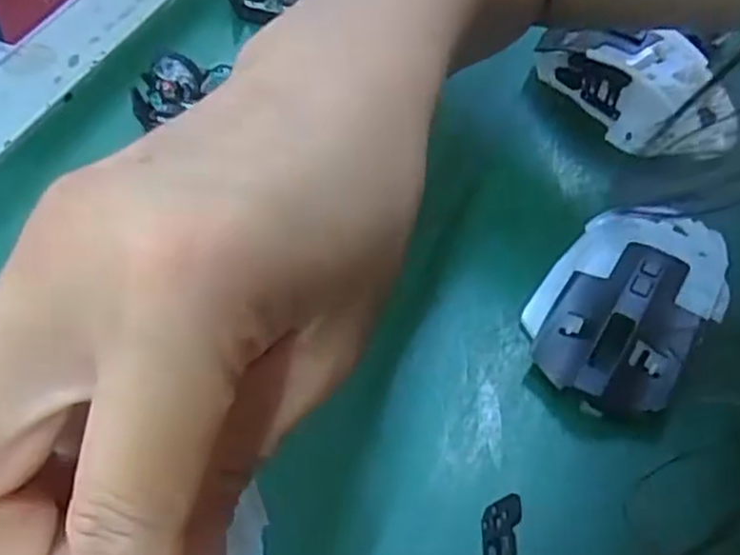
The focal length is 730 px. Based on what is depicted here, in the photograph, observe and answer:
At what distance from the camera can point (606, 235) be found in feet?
1.00

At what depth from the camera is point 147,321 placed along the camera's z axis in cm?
10.8

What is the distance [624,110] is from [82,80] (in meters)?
0.30

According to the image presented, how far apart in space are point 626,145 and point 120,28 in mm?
306

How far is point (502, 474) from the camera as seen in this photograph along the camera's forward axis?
27.7 cm

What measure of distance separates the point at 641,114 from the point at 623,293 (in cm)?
13.2

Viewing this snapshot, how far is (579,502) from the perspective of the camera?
0.873ft

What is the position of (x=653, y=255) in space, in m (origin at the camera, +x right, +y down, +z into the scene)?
(0.111, -0.008, 0.286)

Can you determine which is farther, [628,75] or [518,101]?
[518,101]

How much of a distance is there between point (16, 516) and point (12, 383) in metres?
0.02

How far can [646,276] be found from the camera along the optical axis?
28.0cm

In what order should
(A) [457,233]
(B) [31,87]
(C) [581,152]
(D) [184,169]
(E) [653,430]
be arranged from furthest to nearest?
(B) [31,87] → (C) [581,152] → (A) [457,233] → (E) [653,430] → (D) [184,169]

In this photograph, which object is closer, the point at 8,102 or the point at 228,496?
the point at 228,496

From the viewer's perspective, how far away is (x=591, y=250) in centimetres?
29.9

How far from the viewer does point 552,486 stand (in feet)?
0.89

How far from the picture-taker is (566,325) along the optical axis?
0.29m

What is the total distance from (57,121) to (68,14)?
87 millimetres

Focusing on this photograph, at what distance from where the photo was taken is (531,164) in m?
0.38

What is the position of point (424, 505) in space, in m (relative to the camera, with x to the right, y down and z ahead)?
(0.021, 0.087, 0.273)

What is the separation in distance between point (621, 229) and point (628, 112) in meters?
0.10

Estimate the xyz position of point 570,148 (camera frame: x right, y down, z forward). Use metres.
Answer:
(0.105, -0.066, 0.385)

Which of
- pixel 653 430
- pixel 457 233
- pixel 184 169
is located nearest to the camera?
pixel 184 169

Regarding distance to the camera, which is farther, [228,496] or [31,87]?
[31,87]
